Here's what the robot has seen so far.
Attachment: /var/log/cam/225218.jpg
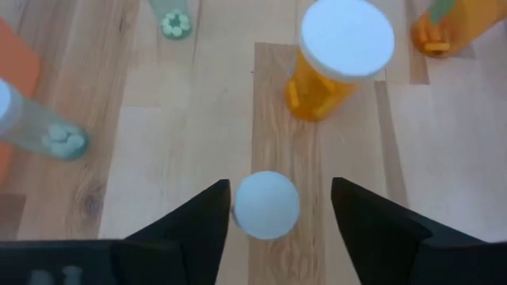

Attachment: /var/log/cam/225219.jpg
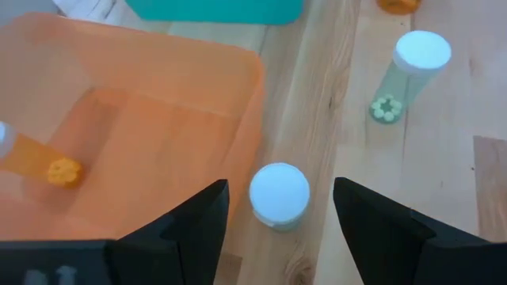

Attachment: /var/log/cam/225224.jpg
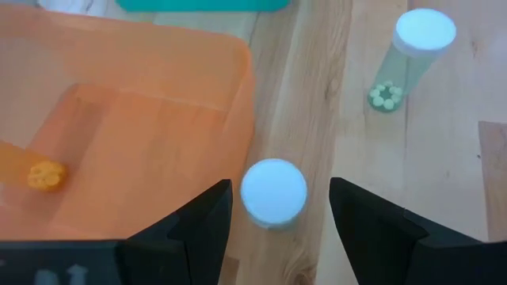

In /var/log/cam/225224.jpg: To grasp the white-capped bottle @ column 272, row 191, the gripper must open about 2.6 cm.
